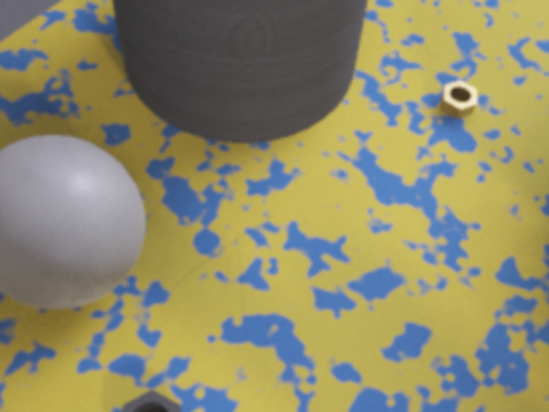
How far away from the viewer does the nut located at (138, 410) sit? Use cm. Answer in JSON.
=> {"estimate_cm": 16.2}
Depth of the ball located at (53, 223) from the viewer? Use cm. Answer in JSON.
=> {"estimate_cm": 15.2}
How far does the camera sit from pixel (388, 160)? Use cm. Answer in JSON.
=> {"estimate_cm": 21.2}
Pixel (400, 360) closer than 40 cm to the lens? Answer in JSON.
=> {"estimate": true}
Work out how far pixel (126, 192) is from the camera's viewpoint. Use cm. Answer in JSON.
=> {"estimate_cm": 16.4}
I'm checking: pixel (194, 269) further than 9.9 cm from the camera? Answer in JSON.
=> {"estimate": true}
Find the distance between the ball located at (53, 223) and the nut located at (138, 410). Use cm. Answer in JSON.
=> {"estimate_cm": 4.6}
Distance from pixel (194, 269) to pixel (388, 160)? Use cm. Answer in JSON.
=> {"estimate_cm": 6.5}
